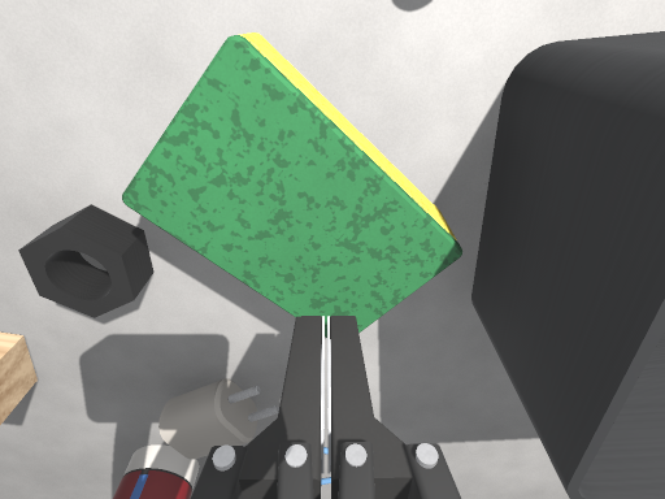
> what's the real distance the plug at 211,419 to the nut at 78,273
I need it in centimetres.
9.5 cm
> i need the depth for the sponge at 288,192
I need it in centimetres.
11.4 cm
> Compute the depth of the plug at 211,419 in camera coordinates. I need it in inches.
7.4 in
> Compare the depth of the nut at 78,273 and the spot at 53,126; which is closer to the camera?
the spot at 53,126
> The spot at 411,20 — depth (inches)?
4.6 in
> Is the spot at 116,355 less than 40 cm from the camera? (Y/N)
Y
